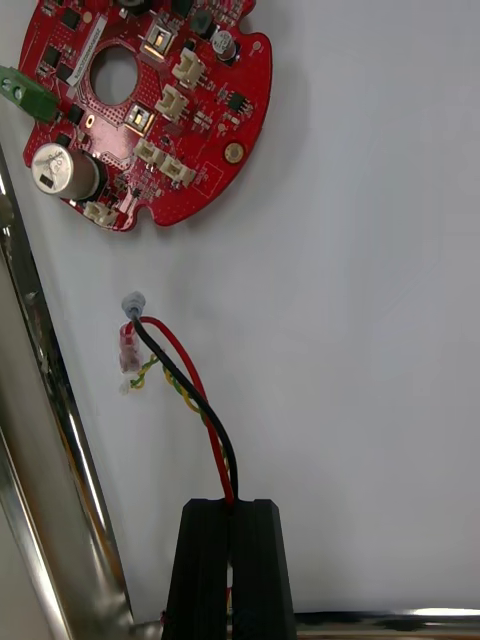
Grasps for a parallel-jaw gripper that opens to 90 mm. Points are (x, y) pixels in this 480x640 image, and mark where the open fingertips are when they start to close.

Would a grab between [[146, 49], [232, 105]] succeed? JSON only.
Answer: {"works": true}

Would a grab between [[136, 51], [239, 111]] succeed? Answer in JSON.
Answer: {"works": true}

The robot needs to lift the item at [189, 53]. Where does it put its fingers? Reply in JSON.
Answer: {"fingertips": [[145, 69], [221, 110]]}

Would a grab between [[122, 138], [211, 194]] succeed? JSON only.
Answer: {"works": true}

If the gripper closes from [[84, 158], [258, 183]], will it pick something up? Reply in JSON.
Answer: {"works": false, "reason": "blocked"}

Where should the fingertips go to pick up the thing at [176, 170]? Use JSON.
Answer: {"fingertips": [[117, 131], [220, 195]]}

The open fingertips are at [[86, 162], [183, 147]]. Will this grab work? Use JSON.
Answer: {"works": false, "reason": "finger_hits_object"}

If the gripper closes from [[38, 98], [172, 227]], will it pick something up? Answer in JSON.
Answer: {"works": false, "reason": "blocked"}

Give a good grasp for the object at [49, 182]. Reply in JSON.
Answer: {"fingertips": [[19, 164], [153, 219]]}

